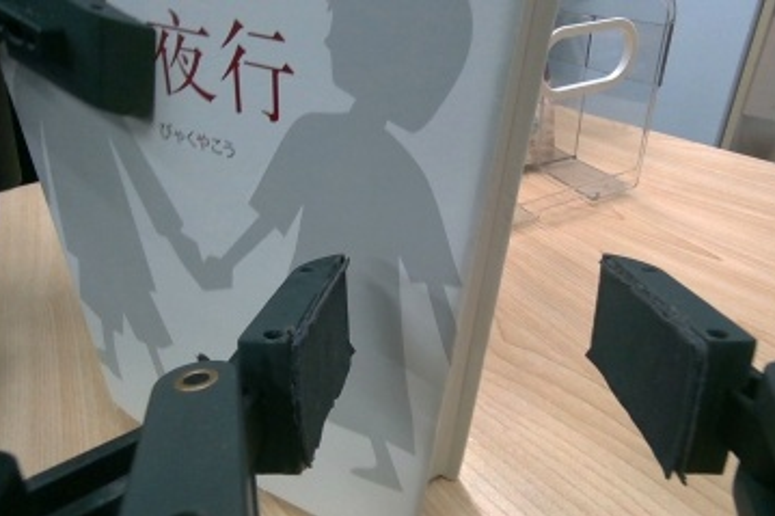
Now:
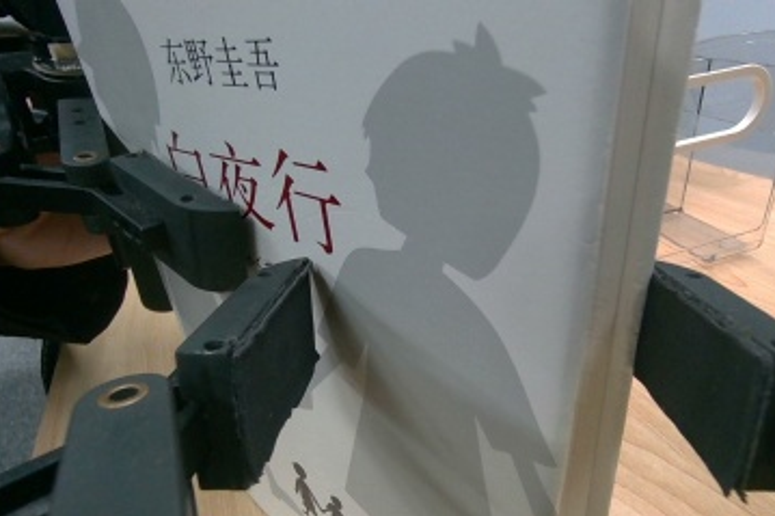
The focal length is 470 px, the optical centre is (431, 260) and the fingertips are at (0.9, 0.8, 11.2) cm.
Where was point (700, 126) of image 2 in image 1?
[585, 77]
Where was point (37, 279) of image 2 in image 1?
out of view
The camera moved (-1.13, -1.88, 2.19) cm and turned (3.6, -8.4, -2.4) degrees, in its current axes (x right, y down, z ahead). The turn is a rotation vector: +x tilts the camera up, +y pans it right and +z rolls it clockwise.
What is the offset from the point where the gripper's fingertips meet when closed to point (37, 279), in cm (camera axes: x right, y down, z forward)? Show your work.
In image 1: out of view, so can't triangulate
Depth: about 20.9 cm
Right of the camera: about -17.7 cm
Down from the camera: about 0.9 cm
From the fingertips = (right, down, depth) - fingertips = (-17.7, 0.9, 20.9) - (0.9, 0.8, 11.2) = (-18.6, 0.1, 9.7) cm
Between the fingers? no
